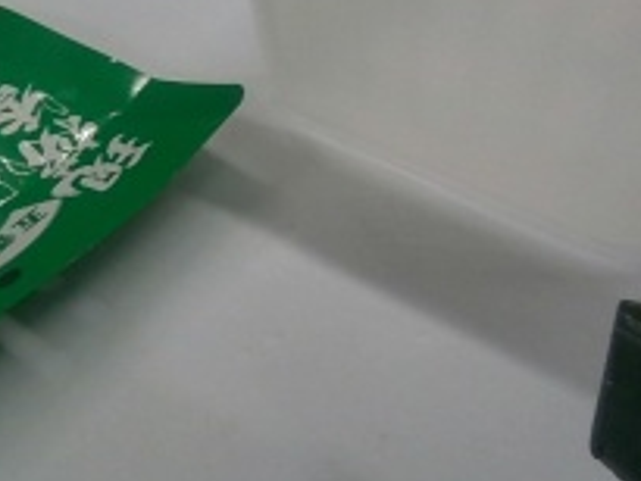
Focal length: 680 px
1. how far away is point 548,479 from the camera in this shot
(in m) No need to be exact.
0.15 m
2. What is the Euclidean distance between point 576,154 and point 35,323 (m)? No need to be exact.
0.14 m
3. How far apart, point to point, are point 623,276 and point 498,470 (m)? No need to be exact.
0.06 m
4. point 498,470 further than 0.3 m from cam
No
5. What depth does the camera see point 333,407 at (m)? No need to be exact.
0.16 m
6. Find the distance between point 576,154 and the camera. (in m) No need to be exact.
0.16 m
